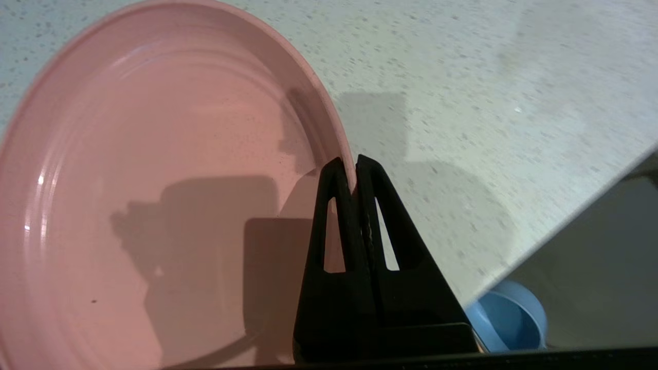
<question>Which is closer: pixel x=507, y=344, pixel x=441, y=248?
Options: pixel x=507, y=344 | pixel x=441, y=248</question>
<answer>pixel x=441, y=248</answer>
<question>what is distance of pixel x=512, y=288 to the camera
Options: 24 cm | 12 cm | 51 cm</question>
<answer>51 cm</answer>
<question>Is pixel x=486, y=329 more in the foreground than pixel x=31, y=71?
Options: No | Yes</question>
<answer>No</answer>
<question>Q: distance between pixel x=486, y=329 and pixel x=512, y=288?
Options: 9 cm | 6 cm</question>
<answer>9 cm</answer>
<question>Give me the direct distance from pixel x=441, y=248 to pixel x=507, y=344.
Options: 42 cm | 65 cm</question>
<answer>42 cm</answer>
